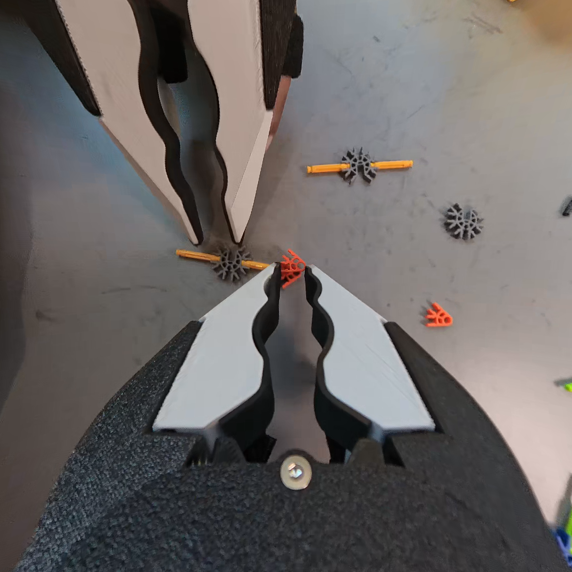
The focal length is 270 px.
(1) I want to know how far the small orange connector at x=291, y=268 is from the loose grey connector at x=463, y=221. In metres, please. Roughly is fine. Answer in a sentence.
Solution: A straight line from the small orange connector at x=291, y=268 to the loose grey connector at x=463, y=221 would be 0.11 metres long.
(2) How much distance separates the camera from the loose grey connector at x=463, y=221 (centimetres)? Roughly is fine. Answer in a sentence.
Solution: Seen from the camera, the loose grey connector at x=463, y=221 lies at a depth of 16 centimetres.
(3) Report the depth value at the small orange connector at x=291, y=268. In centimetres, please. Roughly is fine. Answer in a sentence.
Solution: The depth of the small orange connector at x=291, y=268 is 16 centimetres.
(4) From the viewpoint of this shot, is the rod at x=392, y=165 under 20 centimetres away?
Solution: Yep
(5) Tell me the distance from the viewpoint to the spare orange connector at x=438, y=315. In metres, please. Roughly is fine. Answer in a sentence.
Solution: Seen from the camera, the spare orange connector at x=438, y=315 lies at a depth of 0.15 metres.
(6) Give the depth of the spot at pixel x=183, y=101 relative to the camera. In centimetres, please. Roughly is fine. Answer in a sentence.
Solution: The spot at pixel x=183, y=101 lies at roughly 17 centimetres from the camera.
